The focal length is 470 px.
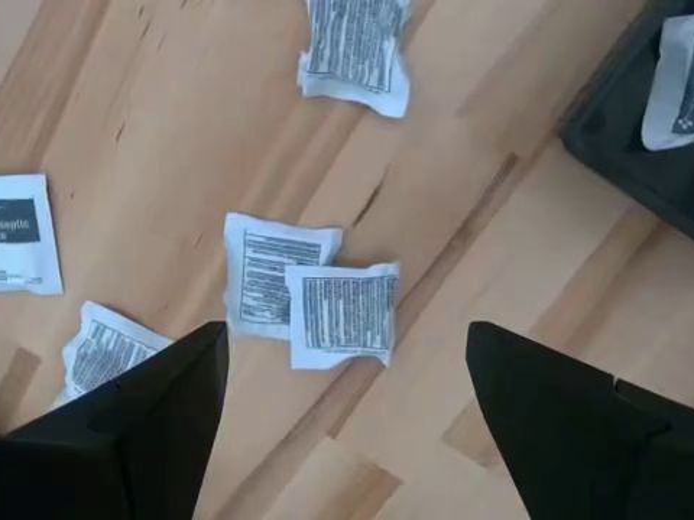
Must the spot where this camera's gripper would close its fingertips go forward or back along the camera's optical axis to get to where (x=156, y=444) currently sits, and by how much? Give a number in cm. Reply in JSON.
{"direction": "back", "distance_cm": 4.4}

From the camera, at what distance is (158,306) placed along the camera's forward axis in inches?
8.39

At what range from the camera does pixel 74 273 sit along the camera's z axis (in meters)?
0.21

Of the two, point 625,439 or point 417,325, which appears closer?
point 625,439

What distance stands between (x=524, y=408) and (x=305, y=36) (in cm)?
16.1

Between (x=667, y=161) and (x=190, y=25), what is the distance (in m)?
0.20

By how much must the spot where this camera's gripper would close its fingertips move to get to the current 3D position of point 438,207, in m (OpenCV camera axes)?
(0.037, -0.042, 0.093)

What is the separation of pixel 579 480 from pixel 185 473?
2.49 inches

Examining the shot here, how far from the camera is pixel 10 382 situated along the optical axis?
221mm

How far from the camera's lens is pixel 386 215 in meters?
0.20

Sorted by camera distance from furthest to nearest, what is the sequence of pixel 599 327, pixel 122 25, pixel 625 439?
1. pixel 599 327
2. pixel 122 25
3. pixel 625 439

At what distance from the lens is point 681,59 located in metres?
0.18

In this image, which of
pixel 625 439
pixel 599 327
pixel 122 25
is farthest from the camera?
pixel 599 327

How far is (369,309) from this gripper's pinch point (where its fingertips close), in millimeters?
98

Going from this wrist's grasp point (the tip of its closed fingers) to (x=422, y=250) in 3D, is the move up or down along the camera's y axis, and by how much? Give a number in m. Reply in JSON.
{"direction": "up", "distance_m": 0.024}

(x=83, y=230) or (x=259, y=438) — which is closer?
(x=83, y=230)

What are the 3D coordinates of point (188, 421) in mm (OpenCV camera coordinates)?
(-27, 28, 78)

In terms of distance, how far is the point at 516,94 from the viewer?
19.2 cm

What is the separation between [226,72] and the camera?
19.0 cm

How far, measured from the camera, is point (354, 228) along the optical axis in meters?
0.20

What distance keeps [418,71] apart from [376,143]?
0.03 m

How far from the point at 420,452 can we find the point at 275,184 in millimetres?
146

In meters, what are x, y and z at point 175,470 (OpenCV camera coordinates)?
(-0.028, 0.034, 0.073)

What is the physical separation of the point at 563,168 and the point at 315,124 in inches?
4.05

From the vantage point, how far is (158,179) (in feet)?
0.66

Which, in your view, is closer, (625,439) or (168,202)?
(625,439)

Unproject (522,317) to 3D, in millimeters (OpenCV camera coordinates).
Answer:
(77, 25, 213)
